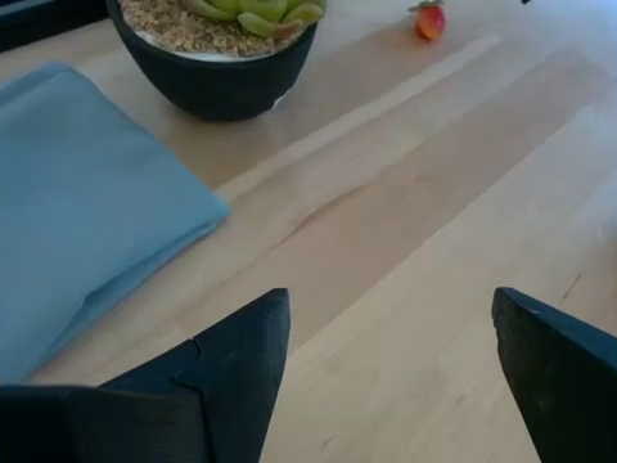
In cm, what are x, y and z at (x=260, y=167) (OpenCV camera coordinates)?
(-2.8, -3.7, 24.9)

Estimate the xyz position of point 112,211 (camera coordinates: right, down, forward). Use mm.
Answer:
(-92, -9, 205)

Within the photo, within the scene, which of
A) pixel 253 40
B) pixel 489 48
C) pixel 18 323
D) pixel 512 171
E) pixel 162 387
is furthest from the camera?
pixel 489 48

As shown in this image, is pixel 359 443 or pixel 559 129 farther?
pixel 559 129

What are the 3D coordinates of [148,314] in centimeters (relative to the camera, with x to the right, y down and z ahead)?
(-7.5, 3.9, 20.2)

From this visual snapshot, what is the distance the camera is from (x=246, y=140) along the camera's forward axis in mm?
257

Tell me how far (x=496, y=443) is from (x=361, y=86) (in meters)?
0.233

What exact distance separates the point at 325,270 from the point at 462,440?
0.106 meters

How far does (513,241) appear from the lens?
0.246 m

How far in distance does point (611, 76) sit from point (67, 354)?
43.9cm

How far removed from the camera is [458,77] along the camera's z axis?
0.310 meters

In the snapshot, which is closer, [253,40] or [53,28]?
[253,40]

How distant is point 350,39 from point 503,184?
15.7cm

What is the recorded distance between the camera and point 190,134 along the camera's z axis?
0.254 metres

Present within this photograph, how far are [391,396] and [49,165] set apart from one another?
0.655 ft

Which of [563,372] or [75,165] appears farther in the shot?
[75,165]

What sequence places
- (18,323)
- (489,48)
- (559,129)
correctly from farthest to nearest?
(489,48) > (559,129) > (18,323)

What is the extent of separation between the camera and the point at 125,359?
19.1 cm

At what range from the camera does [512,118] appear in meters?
0.297

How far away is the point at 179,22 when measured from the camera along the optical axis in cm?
20.7

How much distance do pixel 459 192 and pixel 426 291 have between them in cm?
7.5

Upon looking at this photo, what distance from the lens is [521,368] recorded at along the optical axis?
84 mm

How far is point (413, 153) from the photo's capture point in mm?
269
